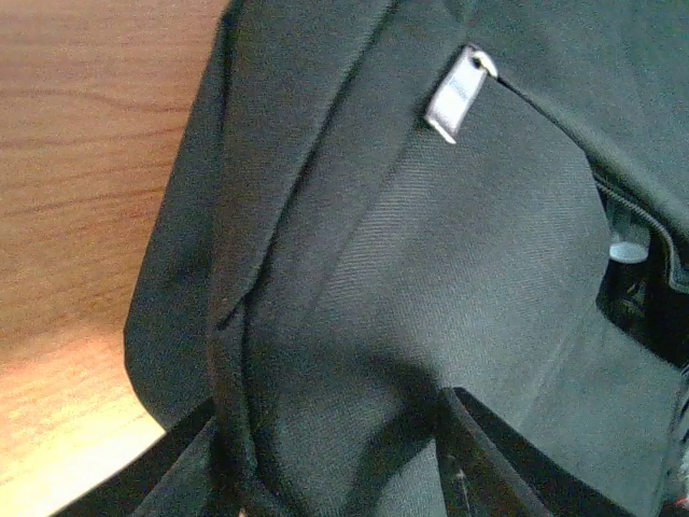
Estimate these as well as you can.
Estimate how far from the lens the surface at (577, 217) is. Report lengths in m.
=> 0.125 meters
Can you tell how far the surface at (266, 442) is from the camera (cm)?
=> 8.3 centimeters
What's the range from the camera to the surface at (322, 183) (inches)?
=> 3.5 inches
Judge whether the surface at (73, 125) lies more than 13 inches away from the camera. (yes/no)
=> No
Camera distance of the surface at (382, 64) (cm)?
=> 9.6 centimeters
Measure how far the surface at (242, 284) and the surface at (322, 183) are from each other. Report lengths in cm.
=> 2.7 centimeters
